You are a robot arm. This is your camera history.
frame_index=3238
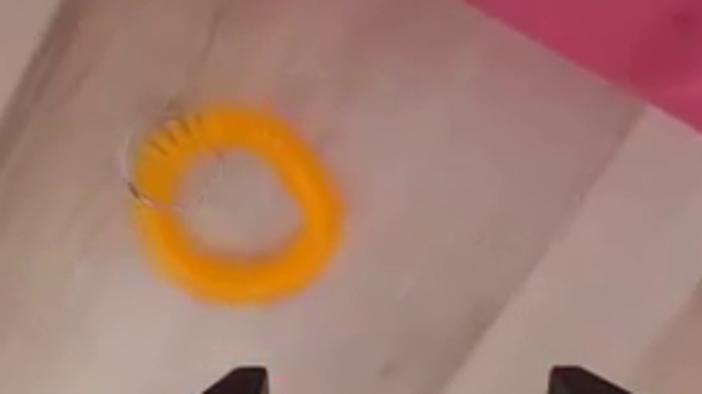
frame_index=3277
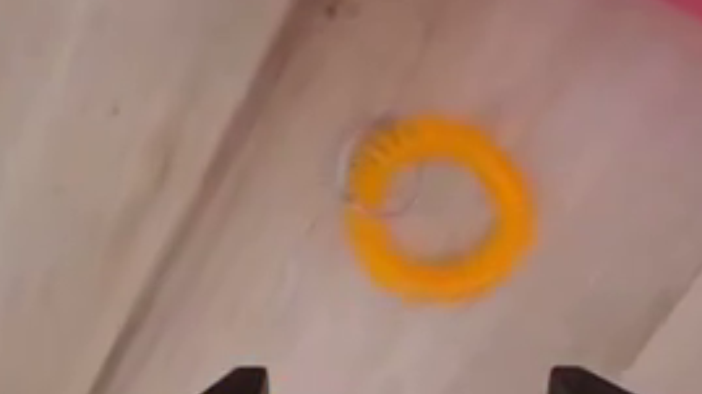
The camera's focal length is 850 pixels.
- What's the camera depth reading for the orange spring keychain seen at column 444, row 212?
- Depth: 23.3 cm.
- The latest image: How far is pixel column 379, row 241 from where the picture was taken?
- That's 23.2 cm.
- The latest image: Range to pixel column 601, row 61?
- Depth: 22.5 cm.
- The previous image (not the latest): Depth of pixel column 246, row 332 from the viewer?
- Looks like 22.9 cm.
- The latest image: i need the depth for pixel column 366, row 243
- Close to 23.2 cm.
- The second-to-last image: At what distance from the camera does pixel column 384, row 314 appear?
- Around 23.2 cm.
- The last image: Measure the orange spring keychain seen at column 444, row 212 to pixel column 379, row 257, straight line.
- Straight line: 2.2 cm.
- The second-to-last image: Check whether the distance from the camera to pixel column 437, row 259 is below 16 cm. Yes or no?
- No.
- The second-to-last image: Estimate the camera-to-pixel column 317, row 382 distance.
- That's 23.6 cm.
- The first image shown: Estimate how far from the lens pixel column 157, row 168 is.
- About 21.0 cm from the camera.
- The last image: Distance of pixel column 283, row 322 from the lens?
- I'd say 24.1 cm.
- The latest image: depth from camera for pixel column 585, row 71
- I'd estimate 22.5 cm.
